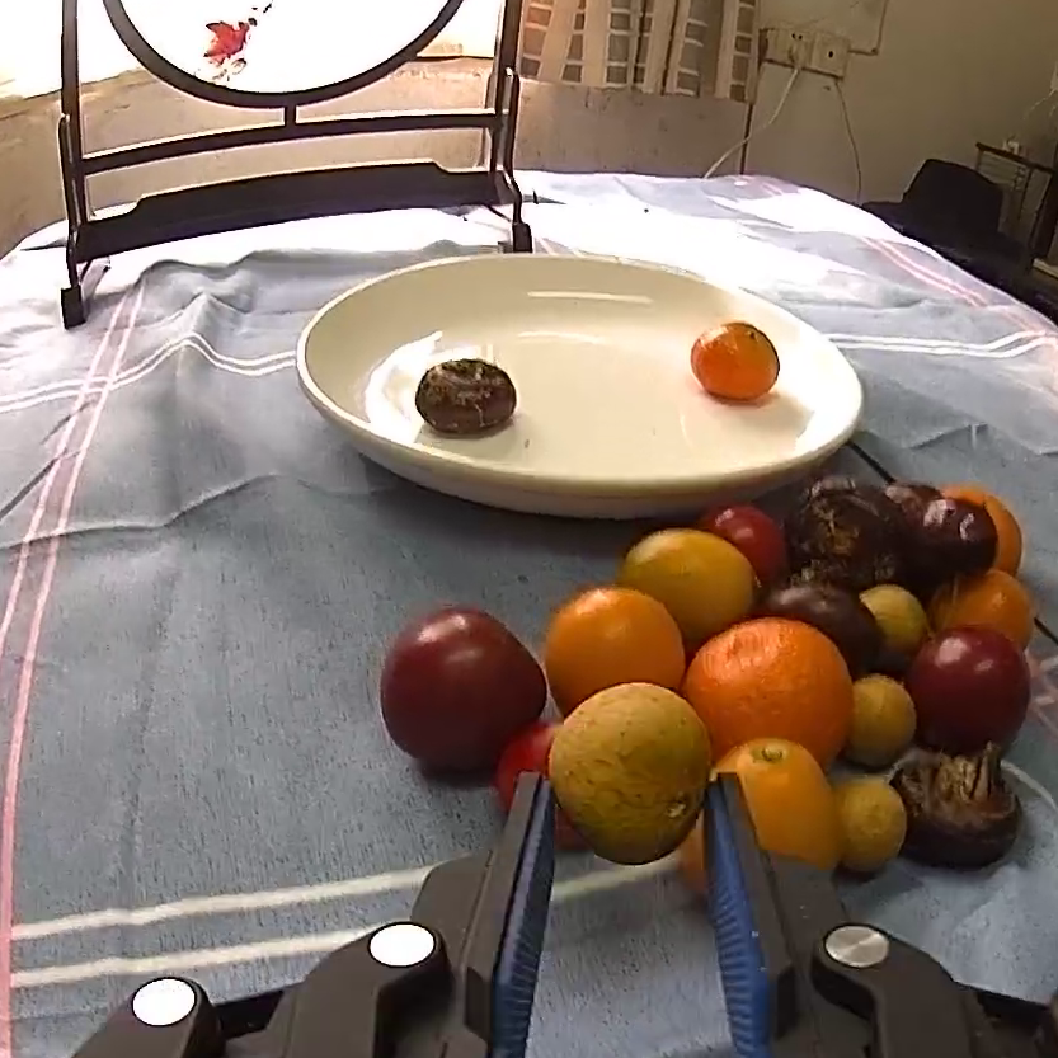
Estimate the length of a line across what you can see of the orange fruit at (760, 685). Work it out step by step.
Real size ~ 4.3 cm
Opposite edges: (685, 675), (851, 698)
Size in pixels = sqrt((851 - 685)**2 + (698 - 675)**2) = 168 px
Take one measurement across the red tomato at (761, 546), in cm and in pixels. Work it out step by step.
Real size ~ 2.9 cm
Opposite edges: (719, 508), (785, 568)
Size in pixels = sqrt((785 - 719)**2 + (568 - 508)**2) = 89 px
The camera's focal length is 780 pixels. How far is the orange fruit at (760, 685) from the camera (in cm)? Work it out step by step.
Distance from the camera = focal length * real size / size in pixels = 780 * 4.3 / 168 = 20.0 cm
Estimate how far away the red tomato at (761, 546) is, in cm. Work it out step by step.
Distance from the camera = focal length * real size / size in pixels = 780 * 2.9 / 89 = 25.4 cm
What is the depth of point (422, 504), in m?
0.282
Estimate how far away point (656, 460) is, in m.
0.318
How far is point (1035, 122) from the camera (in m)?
1.370
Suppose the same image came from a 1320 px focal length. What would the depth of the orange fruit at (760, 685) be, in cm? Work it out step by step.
Distance from the camera = focal length * real size / size in pixels = 1320 * 4.3 / 168 = 33.8 cm
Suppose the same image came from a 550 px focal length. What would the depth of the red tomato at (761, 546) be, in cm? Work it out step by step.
Distance from the camera = focal length * real size / size in pixels = 550 * 2.9 / 89 = 17.9 cm
